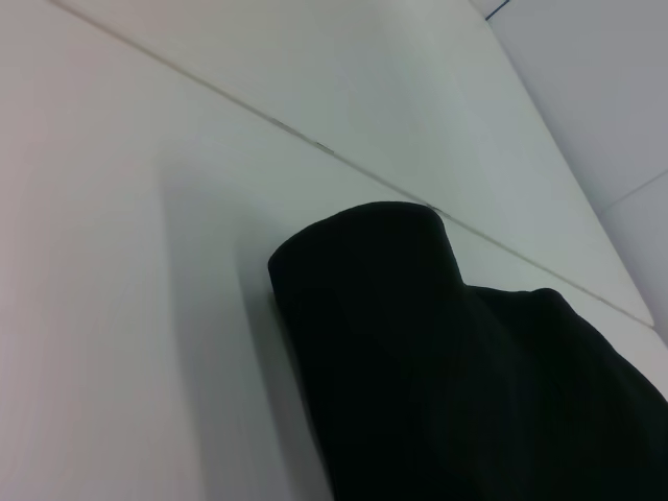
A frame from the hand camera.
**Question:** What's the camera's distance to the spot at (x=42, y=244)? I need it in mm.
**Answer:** 185 mm

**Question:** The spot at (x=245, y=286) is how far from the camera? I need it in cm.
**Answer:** 24.2 cm

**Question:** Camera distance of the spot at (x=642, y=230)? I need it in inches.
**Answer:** 31.7 in

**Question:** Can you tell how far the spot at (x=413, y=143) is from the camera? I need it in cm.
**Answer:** 47.0 cm

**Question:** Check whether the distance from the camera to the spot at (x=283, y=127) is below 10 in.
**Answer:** no

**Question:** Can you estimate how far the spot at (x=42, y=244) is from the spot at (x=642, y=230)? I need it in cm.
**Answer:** 78.3 cm

